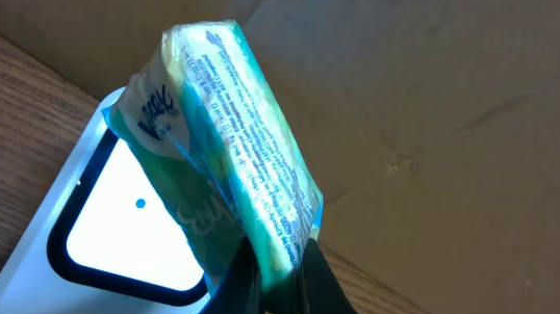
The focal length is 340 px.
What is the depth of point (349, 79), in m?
0.215
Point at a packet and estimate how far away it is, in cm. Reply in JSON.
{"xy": [196, 116], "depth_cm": 7.8}
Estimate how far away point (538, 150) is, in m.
0.222
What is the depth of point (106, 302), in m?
0.131
